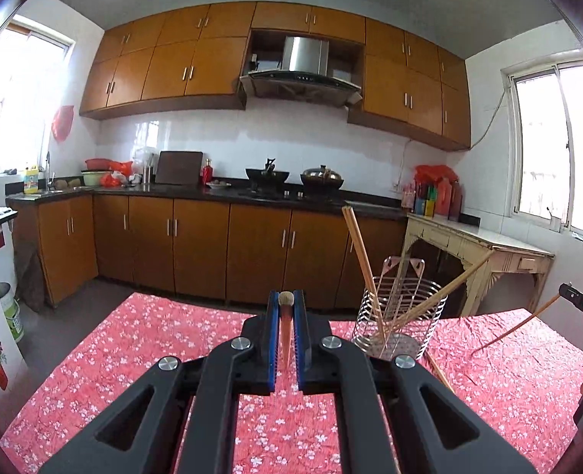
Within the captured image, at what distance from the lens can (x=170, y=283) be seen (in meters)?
1.494

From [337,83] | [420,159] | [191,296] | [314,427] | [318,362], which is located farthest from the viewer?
[420,159]

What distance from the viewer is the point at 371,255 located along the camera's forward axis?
1518 millimetres

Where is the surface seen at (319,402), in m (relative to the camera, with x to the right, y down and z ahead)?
(0.038, 0.217, 0.252)

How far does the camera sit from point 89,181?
147.7cm

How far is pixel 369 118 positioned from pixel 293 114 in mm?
627

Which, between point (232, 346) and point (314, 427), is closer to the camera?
point (232, 346)

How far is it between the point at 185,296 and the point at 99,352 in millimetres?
1413

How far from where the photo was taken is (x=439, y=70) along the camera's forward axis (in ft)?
4.536

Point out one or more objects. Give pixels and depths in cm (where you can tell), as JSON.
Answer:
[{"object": "counter", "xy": [134, 356], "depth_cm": 26.0}, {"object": "wire holder", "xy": [398, 318]}]

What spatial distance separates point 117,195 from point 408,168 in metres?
2.432

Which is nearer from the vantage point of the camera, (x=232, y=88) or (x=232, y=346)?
(x=232, y=346)

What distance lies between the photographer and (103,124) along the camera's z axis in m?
1.670

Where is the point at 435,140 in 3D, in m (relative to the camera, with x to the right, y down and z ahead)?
(1.306, -0.869, 1.720)

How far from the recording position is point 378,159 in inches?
75.77

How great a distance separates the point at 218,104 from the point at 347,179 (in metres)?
1.256

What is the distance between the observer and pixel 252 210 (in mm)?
1400

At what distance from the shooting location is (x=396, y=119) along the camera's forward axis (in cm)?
150.5
